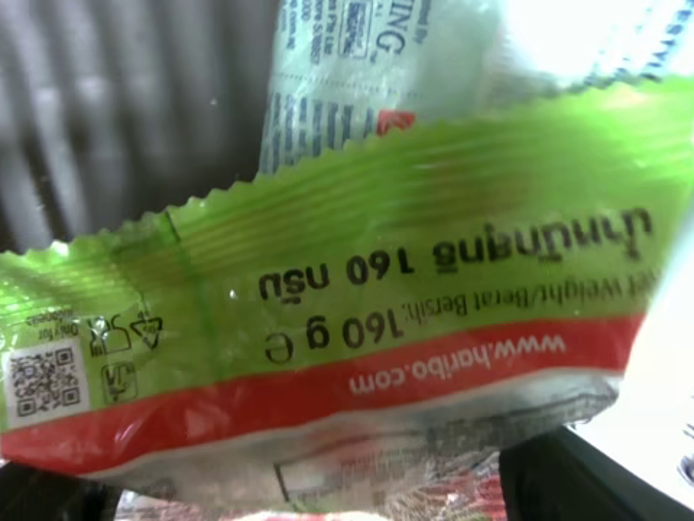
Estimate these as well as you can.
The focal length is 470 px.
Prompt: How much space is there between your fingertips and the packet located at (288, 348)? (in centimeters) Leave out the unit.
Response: 4.0

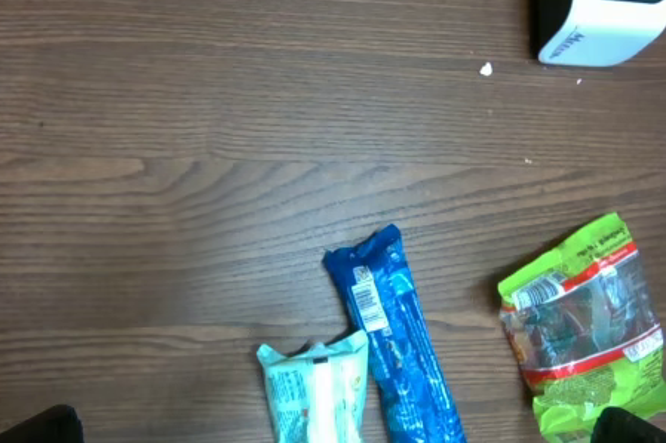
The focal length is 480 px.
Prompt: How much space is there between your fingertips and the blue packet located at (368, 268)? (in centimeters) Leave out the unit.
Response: 26.1

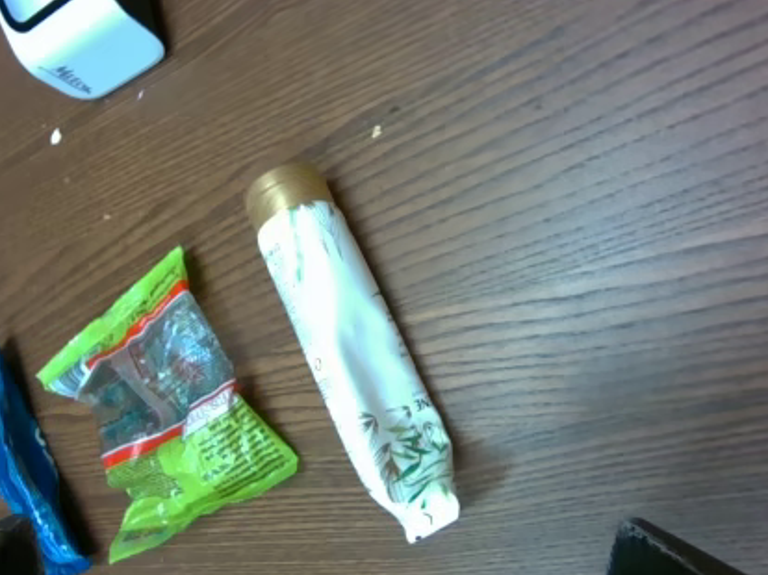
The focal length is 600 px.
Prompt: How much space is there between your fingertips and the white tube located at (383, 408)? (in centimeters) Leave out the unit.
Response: 20.8

